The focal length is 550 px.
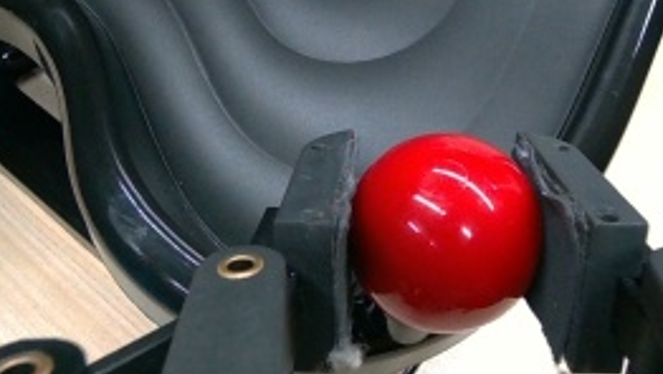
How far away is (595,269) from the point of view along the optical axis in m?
0.072

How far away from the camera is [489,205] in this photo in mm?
82

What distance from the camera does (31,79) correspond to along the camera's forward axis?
0.274 m

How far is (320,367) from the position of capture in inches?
3.14

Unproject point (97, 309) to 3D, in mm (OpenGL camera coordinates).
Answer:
(-86, -45, -218)

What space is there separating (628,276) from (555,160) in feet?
0.080

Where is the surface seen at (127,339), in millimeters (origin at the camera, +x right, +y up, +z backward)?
(-73, -55, -212)

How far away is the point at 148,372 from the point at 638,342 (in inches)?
2.37

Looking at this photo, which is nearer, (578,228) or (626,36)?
(578,228)

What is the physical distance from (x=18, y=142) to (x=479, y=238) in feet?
0.751

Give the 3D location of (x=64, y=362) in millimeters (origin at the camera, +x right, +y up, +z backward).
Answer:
(-27, -18, -60)

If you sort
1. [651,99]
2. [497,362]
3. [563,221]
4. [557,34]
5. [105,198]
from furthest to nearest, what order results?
[651,99]
[497,362]
[557,34]
[105,198]
[563,221]

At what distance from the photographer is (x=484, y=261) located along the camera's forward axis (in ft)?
0.265

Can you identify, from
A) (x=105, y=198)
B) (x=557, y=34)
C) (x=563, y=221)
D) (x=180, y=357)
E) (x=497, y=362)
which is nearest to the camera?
(x=180, y=357)

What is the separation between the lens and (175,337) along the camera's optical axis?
0.060 m

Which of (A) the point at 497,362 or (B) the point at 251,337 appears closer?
(B) the point at 251,337

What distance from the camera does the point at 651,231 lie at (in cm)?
26.2

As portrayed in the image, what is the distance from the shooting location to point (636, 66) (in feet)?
0.394

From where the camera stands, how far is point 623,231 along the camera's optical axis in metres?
0.069

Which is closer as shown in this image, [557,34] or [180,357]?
[180,357]

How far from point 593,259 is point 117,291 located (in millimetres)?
192

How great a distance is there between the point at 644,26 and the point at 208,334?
11.6cm
